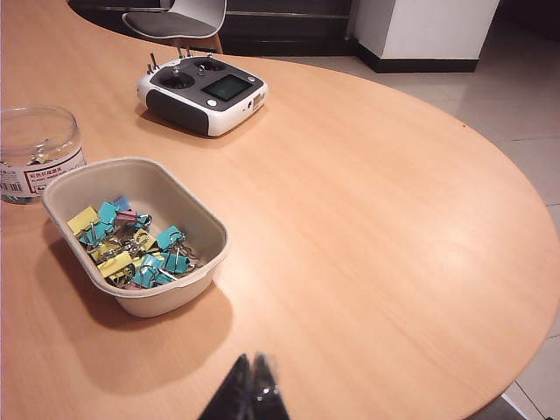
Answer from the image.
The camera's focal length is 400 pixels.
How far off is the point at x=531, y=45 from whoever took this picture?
435.3 centimetres

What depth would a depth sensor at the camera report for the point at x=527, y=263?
42.6 centimetres

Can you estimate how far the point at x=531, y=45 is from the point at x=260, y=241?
511.8 centimetres

